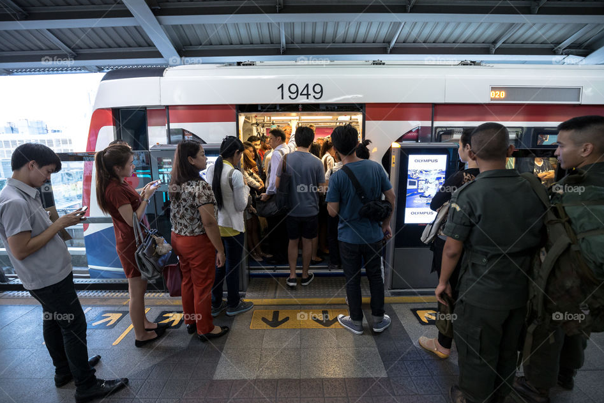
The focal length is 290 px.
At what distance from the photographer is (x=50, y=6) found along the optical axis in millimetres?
5170

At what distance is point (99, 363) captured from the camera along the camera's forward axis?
7.99ft

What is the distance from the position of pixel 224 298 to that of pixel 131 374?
1.28 metres

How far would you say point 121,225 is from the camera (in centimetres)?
238

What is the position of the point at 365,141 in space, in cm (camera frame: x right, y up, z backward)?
(75, 71, -338)

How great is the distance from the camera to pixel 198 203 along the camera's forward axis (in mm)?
2314

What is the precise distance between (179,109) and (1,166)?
2.53 metres

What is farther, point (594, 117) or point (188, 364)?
point (188, 364)

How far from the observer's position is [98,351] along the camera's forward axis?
8.48 feet

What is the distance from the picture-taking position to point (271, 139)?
3.85 meters

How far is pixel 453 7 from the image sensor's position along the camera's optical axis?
17.0ft

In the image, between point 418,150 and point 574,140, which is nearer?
point 574,140

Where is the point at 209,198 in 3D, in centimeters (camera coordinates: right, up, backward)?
(-75, 2, -234)

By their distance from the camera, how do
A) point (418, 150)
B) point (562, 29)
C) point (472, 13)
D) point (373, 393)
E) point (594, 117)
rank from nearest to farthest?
1. point (594, 117)
2. point (373, 393)
3. point (418, 150)
4. point (472, 13)
5. point (562, 29)

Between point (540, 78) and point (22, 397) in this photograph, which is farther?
point (540, 78)

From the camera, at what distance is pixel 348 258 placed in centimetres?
257

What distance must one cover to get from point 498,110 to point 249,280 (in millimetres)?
3993

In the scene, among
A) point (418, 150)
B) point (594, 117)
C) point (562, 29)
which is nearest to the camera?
point (594, 117)

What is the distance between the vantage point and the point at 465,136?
2.25 metres

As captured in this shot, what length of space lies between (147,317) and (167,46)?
232 inches

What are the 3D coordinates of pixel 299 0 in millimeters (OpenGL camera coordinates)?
(-41, 3529, -5050)

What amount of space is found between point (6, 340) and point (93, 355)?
3.40 feet

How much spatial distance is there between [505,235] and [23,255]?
9.21ft
